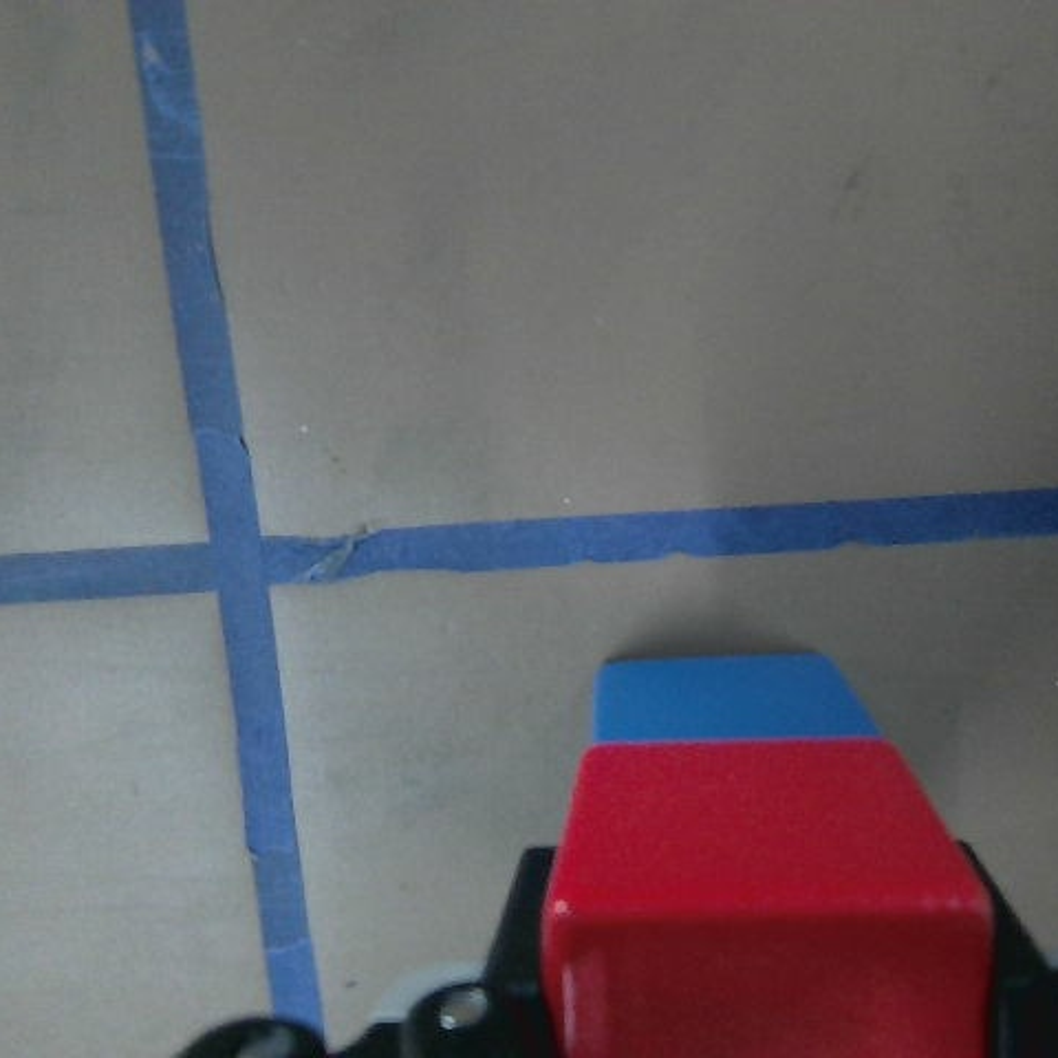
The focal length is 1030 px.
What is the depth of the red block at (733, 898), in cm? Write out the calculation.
Real span ≈ 4.9 cm
Opposite edges: (547, 898), (986, 898)
Span in pixels = 986 − 547 = 439 px
Depth = focal length × real span / span in pixels = 1030 × 4.9 / 439 = 11.5 cm
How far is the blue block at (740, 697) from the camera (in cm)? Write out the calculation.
Real span ≈ 4.8 cm
Opposite edges: (595, 701), (853, 695)
Span in pixels = √((853 − 595)² + (701 − 695)²) = 258 px
Depth = focal length × real span / span in pixels = 1030 × 4.8 / 258 = 19.2 cm
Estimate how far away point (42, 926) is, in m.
0.217
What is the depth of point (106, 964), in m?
0.220
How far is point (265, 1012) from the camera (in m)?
0.227
